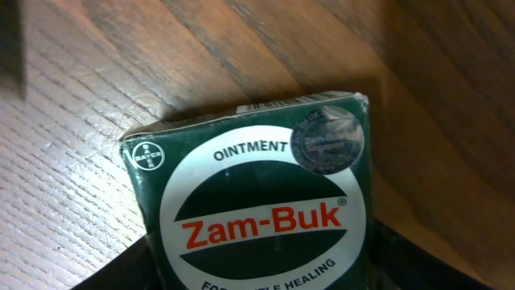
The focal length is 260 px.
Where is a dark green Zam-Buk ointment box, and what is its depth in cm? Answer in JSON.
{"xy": [251, 177], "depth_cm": 6.7}
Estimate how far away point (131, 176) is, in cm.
6.7
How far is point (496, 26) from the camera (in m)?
0.081
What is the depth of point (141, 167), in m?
0.066
